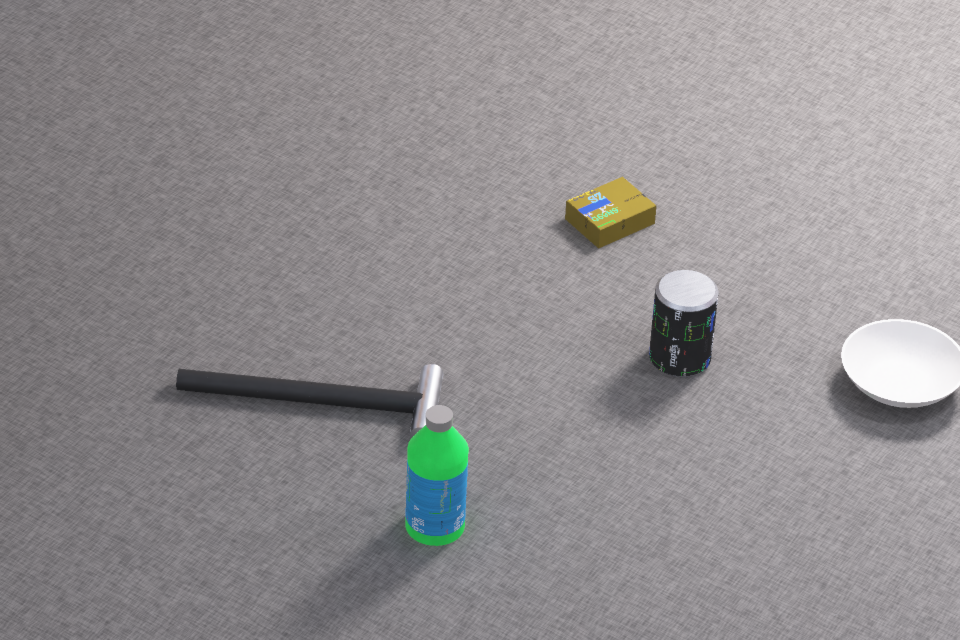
Operator: What depth does the camera see the bowl @ (902, 362) at? Use meters. Tell me briefly.
Robot: Roughly 3.89 m from the viewpoint.
Operator: Of the two, the surface at (675, 88) and the bottle @ (436, 480), which one is farther back? Answer in a sentence.
Robot: The surface at (675, 88) is more distant.
Operator: How far from the bottle @ (436, 480) is the hammer @ (322, 391)? Use meters. Tell me briefly.
Robot: approx 0.27 m
Operator: For the log: distance between the box @ (610, 212) and the bowl @ (902, 362)? Use meters. Tell me briefly.
Robot: approx 0.42 m
